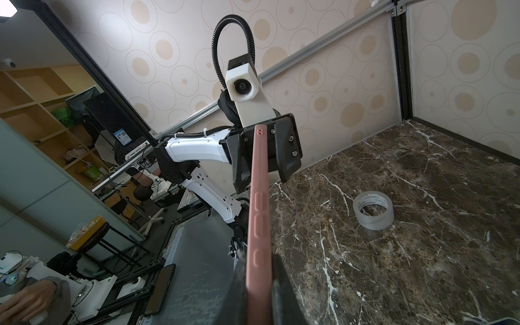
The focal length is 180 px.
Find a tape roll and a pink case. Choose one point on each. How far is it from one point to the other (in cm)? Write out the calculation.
Tape roll: at (374, 222), depth: about 49.3 cm
Pink case: at (259, 271), depth: about 7.4 cm
Difference across the image: about 33.3 cm
Depth difference = 49.3 - 7.4 = 41.9 cm
Total distance = sqrt(difference across the image^2 + depth difference^2) = sqrt(33.3^2 + 41.9^2) = 53.5 cm
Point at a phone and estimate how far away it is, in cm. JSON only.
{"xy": [158, 298], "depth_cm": 67.7}
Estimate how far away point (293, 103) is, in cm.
76.5
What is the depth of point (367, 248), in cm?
48.4
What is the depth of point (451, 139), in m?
0.601
